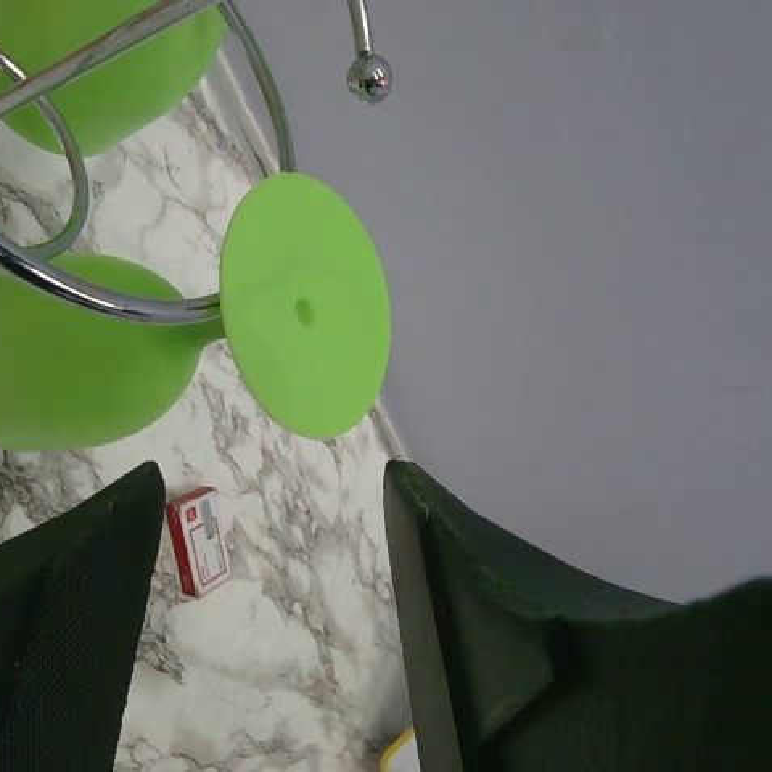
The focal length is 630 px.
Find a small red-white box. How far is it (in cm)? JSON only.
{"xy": [203, 562], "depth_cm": 44.5}
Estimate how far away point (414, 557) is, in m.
0.112
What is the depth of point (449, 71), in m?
0.458
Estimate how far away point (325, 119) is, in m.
0.526
